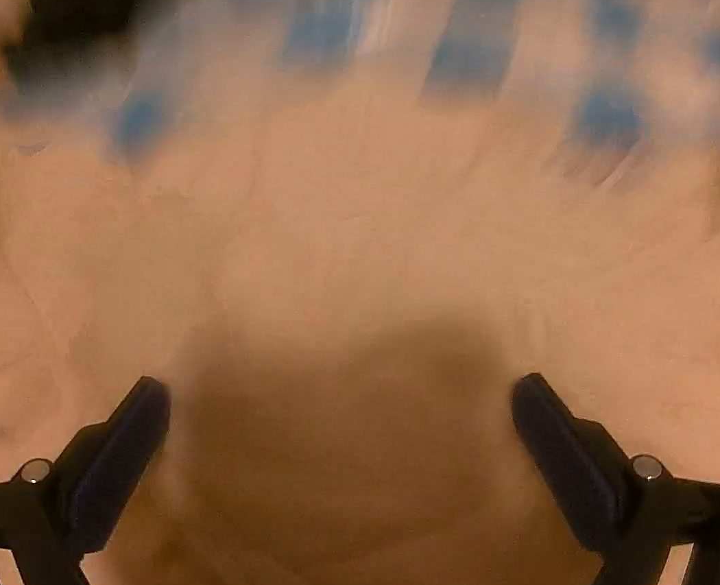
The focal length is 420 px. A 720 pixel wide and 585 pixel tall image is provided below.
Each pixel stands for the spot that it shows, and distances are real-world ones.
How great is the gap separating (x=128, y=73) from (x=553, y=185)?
32.0cm

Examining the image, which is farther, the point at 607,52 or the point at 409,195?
the point at 607,52

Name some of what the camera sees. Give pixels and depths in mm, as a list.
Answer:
- cream jacket [406,215]: 190 mm

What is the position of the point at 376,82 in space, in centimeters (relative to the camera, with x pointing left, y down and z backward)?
(-1.2, -14.1, -26.0)

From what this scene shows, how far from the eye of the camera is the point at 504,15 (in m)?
0.273

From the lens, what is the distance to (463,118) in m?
0.237

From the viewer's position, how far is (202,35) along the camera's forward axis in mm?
274

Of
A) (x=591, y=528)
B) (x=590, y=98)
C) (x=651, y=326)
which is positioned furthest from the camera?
(x=590, y=98)

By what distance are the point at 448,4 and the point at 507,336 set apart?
279mm

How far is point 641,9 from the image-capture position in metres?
0.248

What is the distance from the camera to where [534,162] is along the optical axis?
212 millimetres

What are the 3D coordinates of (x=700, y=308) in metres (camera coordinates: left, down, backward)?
(-0.152, 0.011, -0.142)

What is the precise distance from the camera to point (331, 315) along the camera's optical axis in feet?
0.541

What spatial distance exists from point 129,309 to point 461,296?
0.147m

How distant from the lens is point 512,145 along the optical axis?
223 millimetres

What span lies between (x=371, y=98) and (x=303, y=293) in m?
0.148

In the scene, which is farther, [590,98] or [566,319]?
[590,98]

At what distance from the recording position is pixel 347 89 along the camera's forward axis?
0.838 feet
